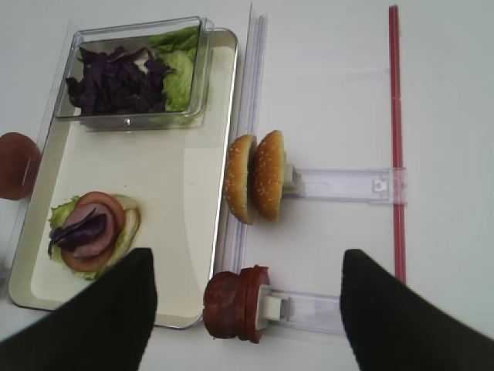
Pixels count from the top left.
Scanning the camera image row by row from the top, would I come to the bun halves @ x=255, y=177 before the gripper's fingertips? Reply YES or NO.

YES

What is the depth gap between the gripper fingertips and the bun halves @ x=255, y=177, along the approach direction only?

23.9 centimeters

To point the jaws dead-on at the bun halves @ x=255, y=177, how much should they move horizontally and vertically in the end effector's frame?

right by 0.7 centimeters, down by 6.3 centimeters

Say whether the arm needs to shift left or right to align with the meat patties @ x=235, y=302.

left

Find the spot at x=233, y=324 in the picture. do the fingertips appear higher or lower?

higher

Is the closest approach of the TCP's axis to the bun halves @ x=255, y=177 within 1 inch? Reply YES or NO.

NO

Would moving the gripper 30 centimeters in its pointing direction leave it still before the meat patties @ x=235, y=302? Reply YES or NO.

NO

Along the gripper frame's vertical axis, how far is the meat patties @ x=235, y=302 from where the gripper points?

down by 16.1 centimeters

